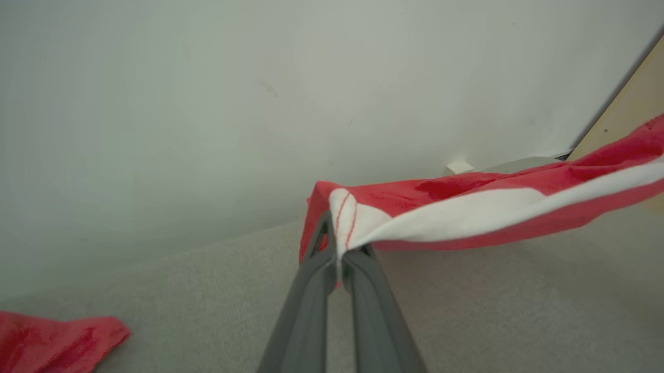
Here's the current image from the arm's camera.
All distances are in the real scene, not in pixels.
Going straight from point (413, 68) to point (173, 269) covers 45.6 centimetres.
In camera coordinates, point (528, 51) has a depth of 50.8 centimetres.
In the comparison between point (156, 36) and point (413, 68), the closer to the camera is point (156, 36).
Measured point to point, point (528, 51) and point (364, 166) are 40.7 centimetres apart.
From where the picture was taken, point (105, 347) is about 17.6 centimetres away.
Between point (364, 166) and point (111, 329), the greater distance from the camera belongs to point (364, 166).
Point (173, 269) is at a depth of 26.3 centimetres.
